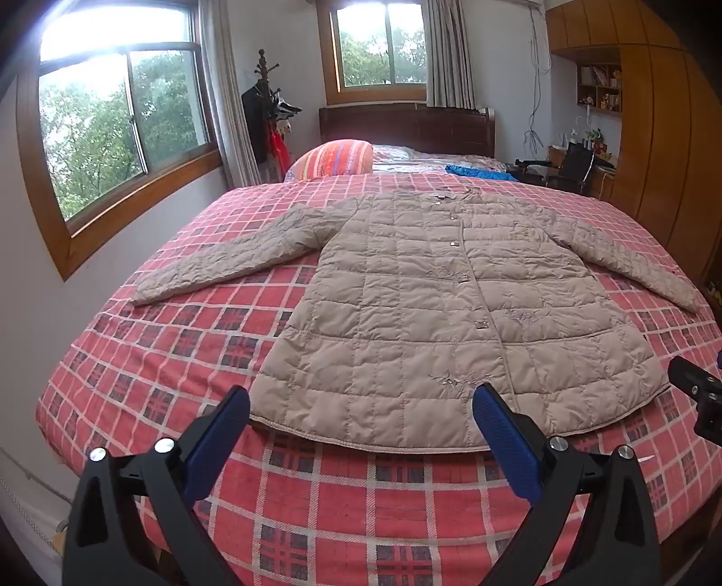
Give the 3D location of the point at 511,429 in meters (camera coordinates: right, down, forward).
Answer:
(0.048, 0.039, 0.074)

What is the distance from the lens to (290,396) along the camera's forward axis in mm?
228

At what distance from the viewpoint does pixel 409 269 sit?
36.1 centimetres

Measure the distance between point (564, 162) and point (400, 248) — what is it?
2.43 m

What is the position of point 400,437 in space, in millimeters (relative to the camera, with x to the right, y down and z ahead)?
(30, 99, 197)

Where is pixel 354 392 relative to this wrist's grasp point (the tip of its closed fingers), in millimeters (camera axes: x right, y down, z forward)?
(-6, 37, 101)

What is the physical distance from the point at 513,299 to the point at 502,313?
0.03 m

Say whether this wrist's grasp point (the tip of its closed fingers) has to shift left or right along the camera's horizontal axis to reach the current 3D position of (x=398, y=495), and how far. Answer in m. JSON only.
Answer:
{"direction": "right", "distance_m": 0.027}

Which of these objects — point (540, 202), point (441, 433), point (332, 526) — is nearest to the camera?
point (332, 526)

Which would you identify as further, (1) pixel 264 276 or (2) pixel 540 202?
(2) pixel 540 202

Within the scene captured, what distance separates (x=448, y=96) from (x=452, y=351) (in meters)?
2.71

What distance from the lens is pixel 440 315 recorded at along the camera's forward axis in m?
0.29

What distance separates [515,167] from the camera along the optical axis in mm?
2044

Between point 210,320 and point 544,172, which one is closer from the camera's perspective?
point 210,320

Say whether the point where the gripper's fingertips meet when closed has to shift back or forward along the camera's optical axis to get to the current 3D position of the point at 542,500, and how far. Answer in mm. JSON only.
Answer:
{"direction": "back", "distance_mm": 90}

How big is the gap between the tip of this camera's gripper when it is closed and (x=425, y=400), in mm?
111

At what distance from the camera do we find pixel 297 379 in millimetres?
241

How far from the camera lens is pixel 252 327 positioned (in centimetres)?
31.3

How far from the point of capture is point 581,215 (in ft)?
1.68

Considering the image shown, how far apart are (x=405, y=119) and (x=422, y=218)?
234.3cm

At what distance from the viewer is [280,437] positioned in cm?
21.2

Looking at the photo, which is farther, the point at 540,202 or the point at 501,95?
the point at 501,95

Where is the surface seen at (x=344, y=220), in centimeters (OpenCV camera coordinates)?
(-3.1, -16.5, 49.6)

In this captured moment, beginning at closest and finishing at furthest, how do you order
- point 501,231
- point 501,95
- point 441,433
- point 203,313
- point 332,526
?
1. point 332,526
2. point 441,433
3. point 203,313
4. point 501,231
5. point 501,95

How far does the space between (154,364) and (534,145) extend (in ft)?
10.44

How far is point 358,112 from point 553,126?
2.00 m

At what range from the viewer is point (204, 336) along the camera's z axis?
30.8cm
